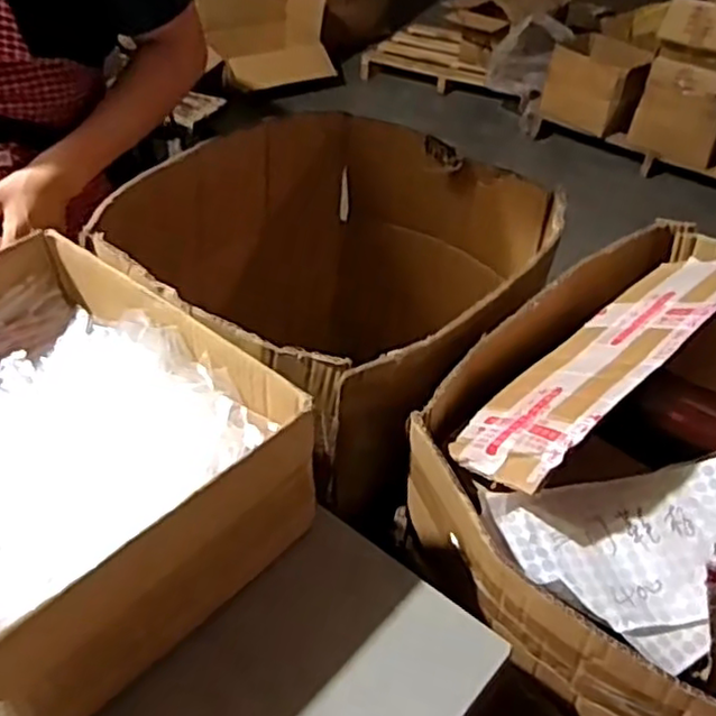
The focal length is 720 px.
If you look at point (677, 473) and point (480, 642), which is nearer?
point (480, 642)

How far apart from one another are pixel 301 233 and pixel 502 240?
0.29 m

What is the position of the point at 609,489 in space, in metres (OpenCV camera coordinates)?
(0.201, 0.107, 0.578)

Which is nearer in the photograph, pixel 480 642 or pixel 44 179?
pixel 480 642

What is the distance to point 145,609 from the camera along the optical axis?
1.371 ft

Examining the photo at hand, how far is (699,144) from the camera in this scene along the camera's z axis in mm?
2571

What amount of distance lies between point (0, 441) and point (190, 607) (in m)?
0.22

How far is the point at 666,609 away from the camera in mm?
513

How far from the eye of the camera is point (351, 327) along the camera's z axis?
1185mm

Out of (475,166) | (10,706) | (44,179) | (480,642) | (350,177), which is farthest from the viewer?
(350,177)

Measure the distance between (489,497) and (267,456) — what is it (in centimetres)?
19.7

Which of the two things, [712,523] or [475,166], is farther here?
[475,166]

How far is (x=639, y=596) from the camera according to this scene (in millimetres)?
520

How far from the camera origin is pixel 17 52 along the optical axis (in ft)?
2.52

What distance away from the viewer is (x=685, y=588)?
523mm

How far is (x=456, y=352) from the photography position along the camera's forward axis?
0.65m

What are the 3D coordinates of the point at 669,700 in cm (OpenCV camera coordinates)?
(18.7, 20.6, 42.7)

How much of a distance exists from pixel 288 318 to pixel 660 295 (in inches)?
23.32

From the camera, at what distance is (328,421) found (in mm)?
620

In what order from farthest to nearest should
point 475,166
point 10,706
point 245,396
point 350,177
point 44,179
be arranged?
1. point 350,177
2. point 475,166
3. point 44,179
4. point 245,396
5. point 10,706

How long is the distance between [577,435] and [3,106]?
708 mm

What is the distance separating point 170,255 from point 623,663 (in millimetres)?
669

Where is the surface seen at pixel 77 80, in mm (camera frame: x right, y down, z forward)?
(-327, -322, 860)
